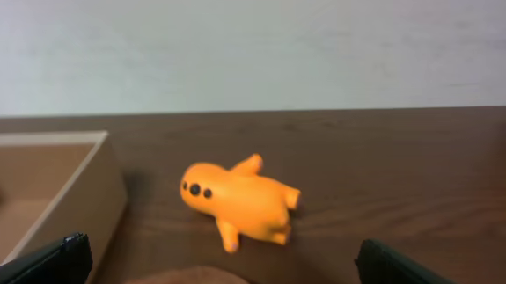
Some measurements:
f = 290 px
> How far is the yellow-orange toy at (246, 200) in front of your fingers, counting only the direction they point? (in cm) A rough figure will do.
17
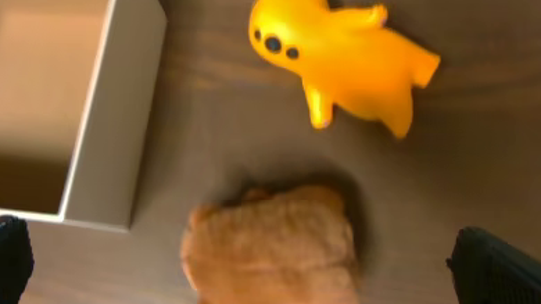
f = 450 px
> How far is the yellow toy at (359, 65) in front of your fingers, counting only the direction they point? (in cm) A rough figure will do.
21
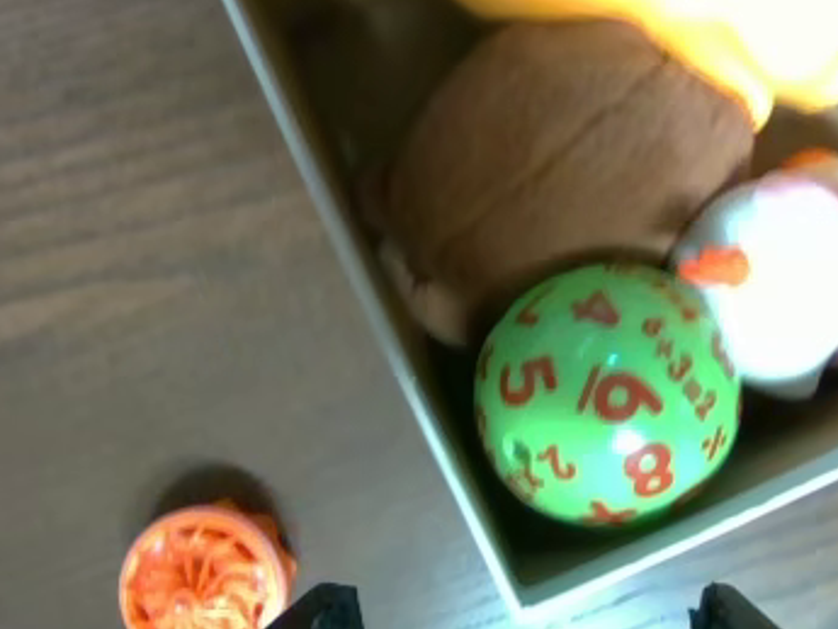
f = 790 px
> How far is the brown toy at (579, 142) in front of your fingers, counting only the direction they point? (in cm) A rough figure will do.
12
